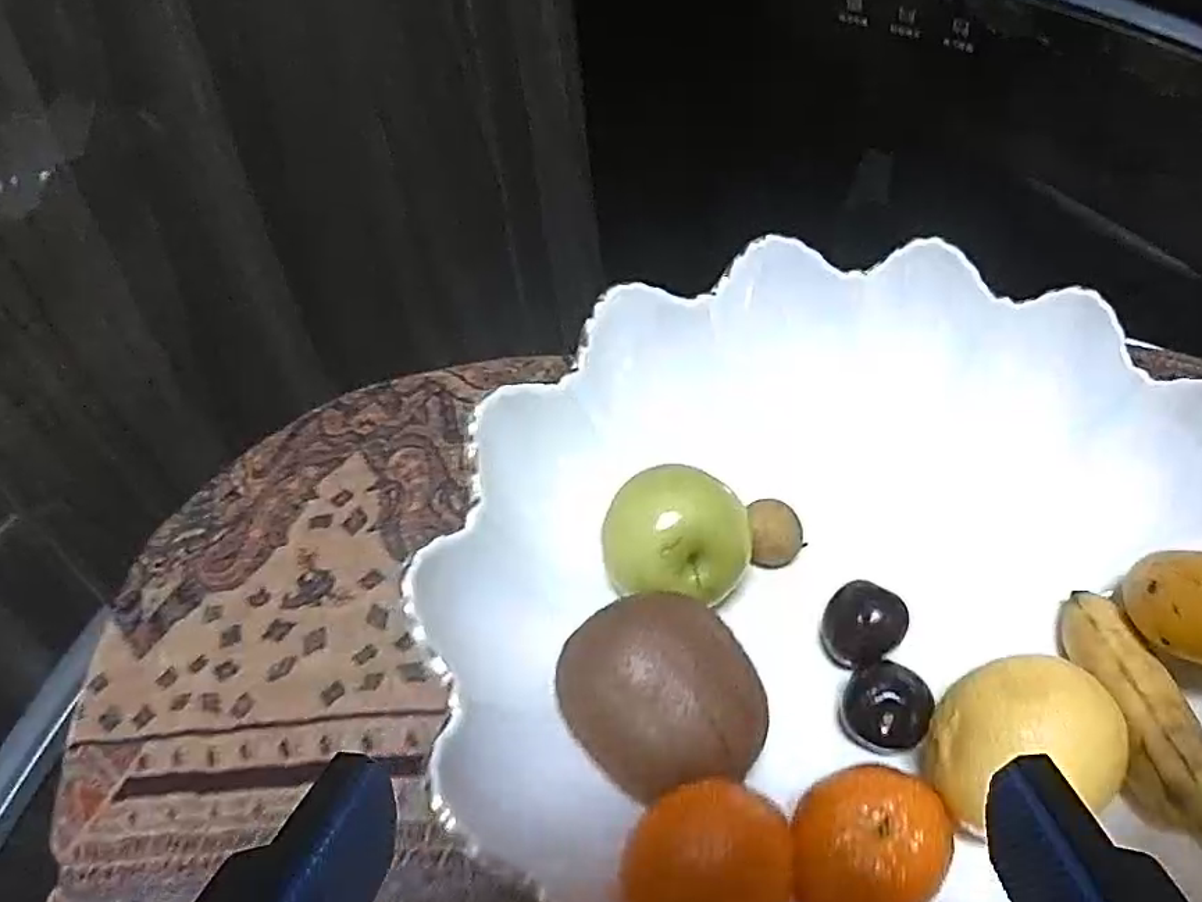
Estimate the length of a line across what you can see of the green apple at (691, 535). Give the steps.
Physical size ≈ 4.7 cm
Endpoints: (603, 524), (752, 543)
Size in pixels = √((752 - 603)² + (543 - 524)²) = 150 px
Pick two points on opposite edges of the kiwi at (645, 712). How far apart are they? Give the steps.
Physical size ≈ 5.2 cm
Endpoints: (585, 752), (742, 648)
Size in pixels = √((742 - 585)² + (752 - 648)²) = 188 px
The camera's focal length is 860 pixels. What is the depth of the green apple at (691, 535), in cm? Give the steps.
Distance = focal length × physical size / size in pixels = 860 × 4.7 / 150 = 26.9 cm
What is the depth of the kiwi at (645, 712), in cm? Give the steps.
Distance = focal length × physical size / size in pixels = 860 × 5.2 / 188 = 23.8 cm
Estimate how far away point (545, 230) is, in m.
0.579
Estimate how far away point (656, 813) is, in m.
0.206
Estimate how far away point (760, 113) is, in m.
0.443
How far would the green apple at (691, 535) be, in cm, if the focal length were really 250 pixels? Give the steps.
Distance = focal length × physical size / size in pixels = 250 × 4.7 / 150 = 7.8 cm
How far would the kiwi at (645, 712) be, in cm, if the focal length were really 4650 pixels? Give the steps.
Distance = focal length × physical size / size in pixels = 4650 × 5.2 / 188 = 128.6 cm
